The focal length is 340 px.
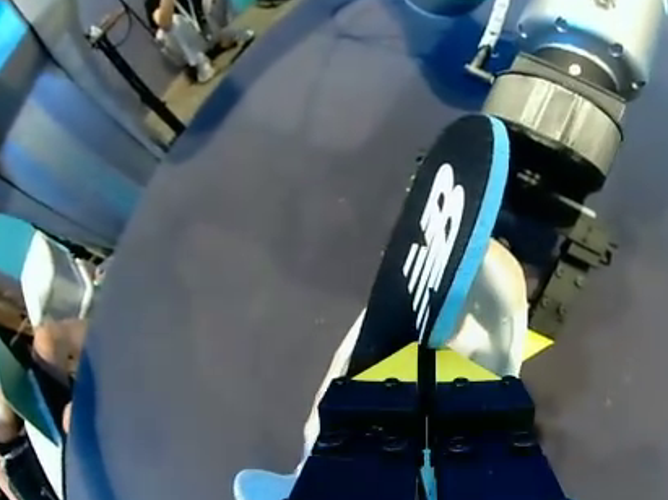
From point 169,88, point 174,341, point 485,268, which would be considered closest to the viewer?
point 485,268

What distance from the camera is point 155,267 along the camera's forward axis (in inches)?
14.20

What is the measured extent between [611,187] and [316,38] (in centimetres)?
39.8

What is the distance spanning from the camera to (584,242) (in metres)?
0.15

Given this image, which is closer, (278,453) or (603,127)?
(603,127)

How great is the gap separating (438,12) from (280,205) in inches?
9.30

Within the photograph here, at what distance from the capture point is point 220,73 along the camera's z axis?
172.2 cm

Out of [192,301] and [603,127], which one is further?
[192,301]

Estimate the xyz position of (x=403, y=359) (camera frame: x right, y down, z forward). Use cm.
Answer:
(2.0, 3.3, 9.8)

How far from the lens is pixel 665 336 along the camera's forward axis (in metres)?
0.16

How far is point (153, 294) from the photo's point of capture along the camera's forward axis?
1.149 feet

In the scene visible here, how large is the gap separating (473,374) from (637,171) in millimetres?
275

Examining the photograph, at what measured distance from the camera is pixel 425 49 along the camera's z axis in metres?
0.33

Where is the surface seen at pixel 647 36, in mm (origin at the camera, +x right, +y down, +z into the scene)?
(172, -125, 104)

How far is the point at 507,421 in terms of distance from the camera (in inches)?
2.69

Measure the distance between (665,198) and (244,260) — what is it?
1.283 ft

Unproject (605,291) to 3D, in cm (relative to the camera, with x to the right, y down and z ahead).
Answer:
(19.9, 3.7, 19.6)

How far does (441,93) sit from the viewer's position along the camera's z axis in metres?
0.30

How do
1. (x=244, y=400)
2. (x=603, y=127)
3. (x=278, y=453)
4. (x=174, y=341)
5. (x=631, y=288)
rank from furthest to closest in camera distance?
(x=174, y=341), (x=244, y=400), (x=278, y=453), (x=631, y=288), (x=603, y=127)

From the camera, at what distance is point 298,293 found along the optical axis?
0.29 meters

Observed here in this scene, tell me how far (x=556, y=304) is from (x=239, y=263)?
265mm

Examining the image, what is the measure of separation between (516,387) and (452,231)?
0.05 metres

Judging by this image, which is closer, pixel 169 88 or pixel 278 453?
pixel 278 453
